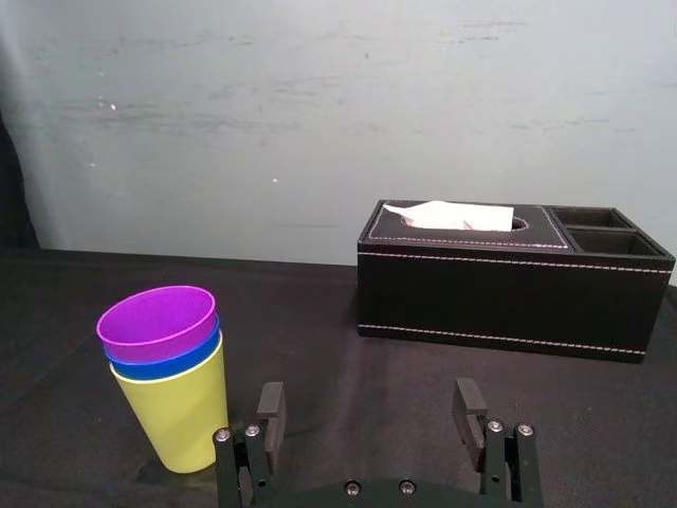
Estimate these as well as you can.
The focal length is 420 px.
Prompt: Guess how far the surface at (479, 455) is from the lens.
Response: 14.8 cm.

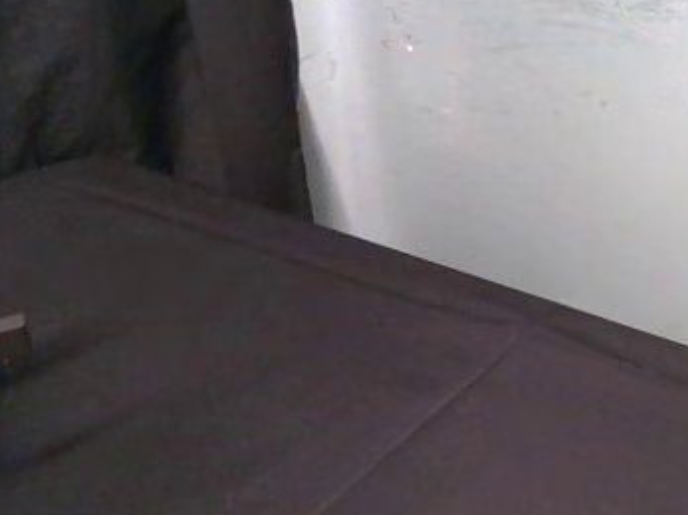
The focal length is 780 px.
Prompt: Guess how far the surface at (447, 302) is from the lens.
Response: 52.9 cm.

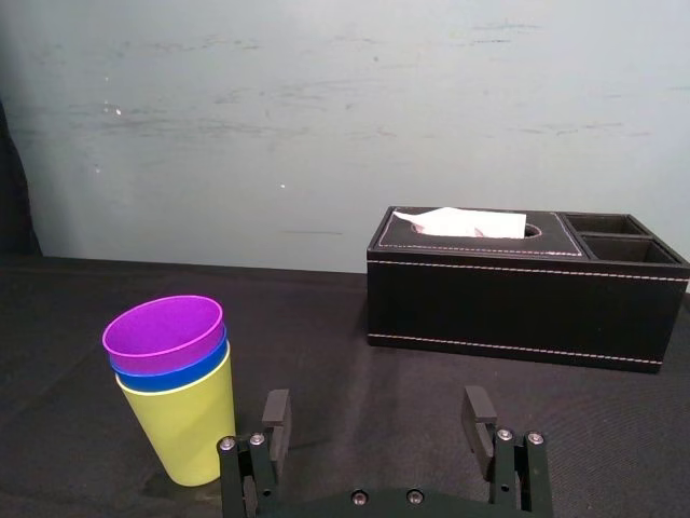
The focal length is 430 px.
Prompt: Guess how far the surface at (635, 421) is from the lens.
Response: 29.6 cm.

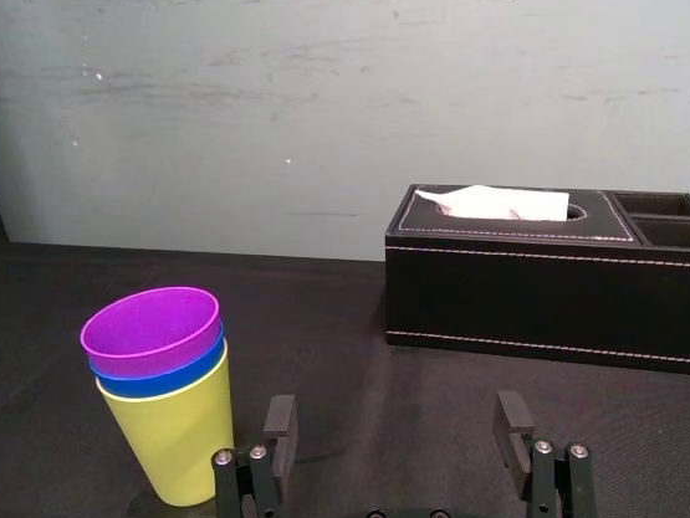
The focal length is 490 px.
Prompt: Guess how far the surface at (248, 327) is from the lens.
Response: 42.7 cm.

